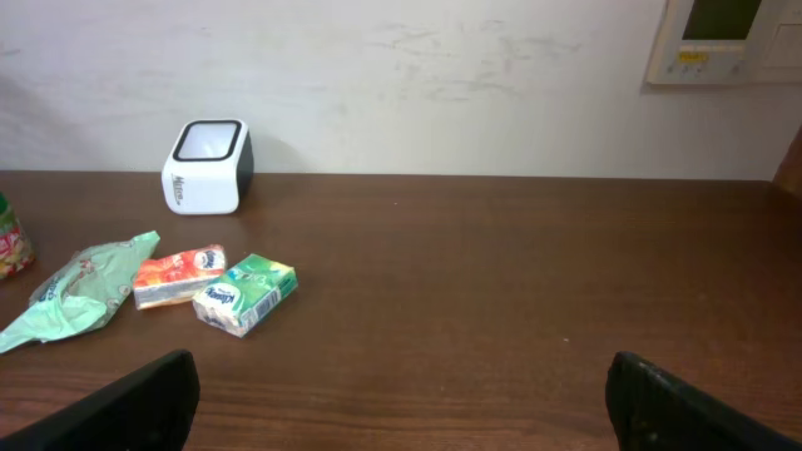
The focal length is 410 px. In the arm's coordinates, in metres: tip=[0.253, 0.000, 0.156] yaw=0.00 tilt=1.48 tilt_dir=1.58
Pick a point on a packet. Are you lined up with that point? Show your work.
Packet: pixel (241, 296)
Where the gripper would land if lowered straight down: below the image
Offset right in the image ~ -0.130 m
Offset up in the image ~ 0.193 m
Image right, in the arm's axes = (cos(yaw), sin(yaw)) = (cos(0.00), sin(0.00)) = (1.000, 0.000)
Image up, in the arm's axes = (-sin(yaw), cos(yaw)) = (0.000, 1.000)
Move = offset right * image right + offset up * image up = -0.130 * (1.000, 0.000) + 0.193 * (0.000, 1.000) = (-0.130, 0.193) m
Goal = tip + move = (0.253, 0.000) + (-0.130, 0.193) = (0.123, 0.193) m
Distance to move = sqrt((-0.130)**2 + 0.193**2) = 0.233 m
Lined up (within 0.02 m)? 0.233 >= 0.02, so no
